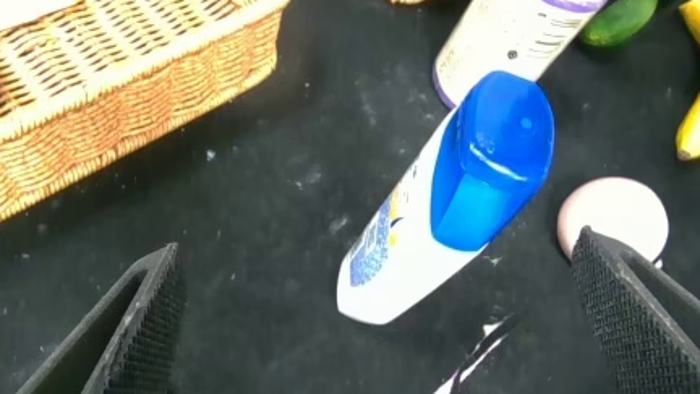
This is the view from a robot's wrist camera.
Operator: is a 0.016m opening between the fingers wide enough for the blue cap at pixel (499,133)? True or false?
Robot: False
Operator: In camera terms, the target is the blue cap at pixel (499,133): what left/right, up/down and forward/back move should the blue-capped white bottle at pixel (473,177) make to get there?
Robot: Right 0.008m, up 0.014m, back 0.000m
